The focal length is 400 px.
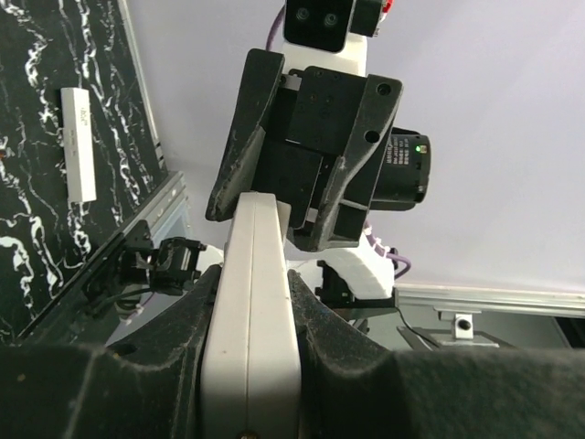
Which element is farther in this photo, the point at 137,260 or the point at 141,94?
the point at 141,94

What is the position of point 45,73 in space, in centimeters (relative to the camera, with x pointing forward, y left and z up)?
(47.2, 31.2, 18.4)

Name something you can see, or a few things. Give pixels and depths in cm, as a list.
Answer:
- remote control (252, 248): 12.3 cm

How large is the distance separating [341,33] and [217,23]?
0.526 meters

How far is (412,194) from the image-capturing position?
1.060ft

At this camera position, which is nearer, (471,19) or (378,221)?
(471,19)

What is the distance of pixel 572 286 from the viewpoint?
2.918ft

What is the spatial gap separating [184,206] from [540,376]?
0.907m

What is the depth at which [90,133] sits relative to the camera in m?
0.525

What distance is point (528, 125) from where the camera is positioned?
0.709 meters

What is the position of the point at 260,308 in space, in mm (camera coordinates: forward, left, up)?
(90, 8, -20)

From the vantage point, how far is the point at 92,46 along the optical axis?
1.842 feet

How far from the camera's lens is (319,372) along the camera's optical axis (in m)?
0.071

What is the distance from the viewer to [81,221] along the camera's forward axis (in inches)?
21.48

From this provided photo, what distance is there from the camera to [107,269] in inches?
23.60

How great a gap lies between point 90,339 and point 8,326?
0.531ft

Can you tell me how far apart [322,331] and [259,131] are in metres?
0.148

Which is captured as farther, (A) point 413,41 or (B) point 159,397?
(A) point 413,41
